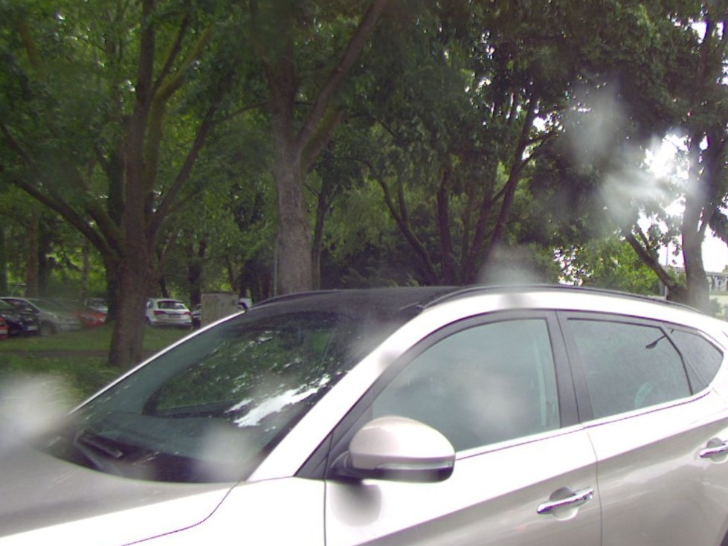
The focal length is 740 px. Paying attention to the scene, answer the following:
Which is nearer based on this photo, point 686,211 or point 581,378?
point 581,378

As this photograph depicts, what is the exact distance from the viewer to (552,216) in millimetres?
13219

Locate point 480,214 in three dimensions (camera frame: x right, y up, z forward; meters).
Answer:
(3.60, 1.70, 22.59)

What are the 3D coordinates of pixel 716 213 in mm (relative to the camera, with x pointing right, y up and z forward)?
(8843, 1428, 18125)

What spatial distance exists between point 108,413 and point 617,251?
78.7 ft

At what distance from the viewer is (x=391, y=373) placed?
3719mm

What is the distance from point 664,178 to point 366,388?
2016 centimetres

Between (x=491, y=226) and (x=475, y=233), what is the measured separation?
60.6 inches

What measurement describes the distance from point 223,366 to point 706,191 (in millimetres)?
15325

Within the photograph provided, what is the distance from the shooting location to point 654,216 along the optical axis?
21197 mm

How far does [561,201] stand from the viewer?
1315 cm

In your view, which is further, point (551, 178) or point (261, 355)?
point (551, 178)

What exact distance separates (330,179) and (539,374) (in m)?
20.7

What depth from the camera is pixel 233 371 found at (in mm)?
3213

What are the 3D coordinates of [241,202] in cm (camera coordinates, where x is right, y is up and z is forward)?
(-898, 493, 5603)

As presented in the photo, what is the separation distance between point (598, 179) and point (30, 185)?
482 inches

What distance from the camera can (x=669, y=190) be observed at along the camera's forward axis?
2098 centimetres

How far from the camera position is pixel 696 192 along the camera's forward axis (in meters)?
16.0

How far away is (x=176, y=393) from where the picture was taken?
311 cm

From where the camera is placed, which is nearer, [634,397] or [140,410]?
[140,410]

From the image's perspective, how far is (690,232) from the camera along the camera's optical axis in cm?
1601

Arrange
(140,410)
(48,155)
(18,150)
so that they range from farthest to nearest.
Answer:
(48,155)
(18,150)
(140,410)

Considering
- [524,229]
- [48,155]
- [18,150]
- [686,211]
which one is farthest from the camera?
[524,229]
